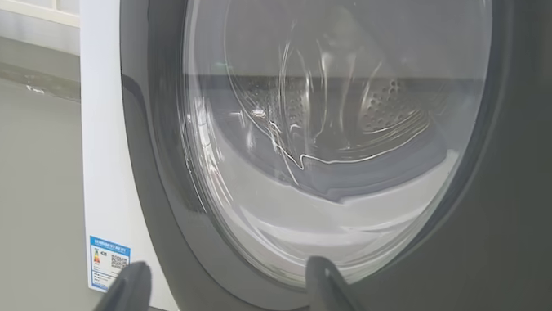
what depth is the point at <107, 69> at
47.4 cm
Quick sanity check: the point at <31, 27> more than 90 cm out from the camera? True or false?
true
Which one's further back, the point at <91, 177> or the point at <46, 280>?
the point at <46, 280>
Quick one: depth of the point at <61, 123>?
119.7 cm
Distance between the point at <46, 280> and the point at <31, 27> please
121.3 cm
